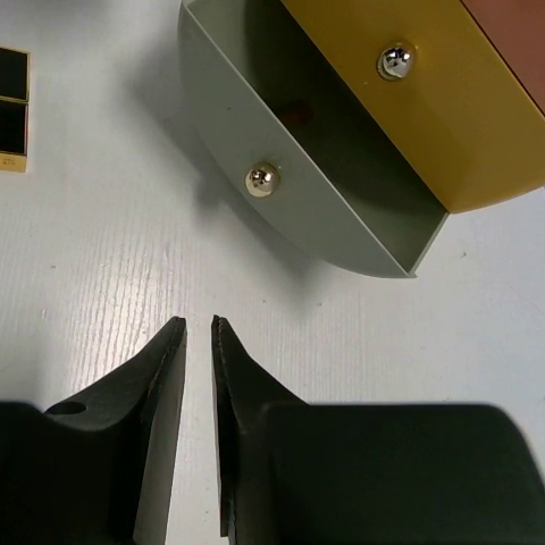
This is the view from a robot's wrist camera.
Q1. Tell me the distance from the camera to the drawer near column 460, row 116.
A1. 262 millimetres

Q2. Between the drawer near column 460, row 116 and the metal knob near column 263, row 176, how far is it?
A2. 121 millimetres

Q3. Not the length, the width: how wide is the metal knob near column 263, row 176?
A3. 21 millimetres

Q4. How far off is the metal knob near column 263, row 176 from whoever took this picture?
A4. 284 millimetres

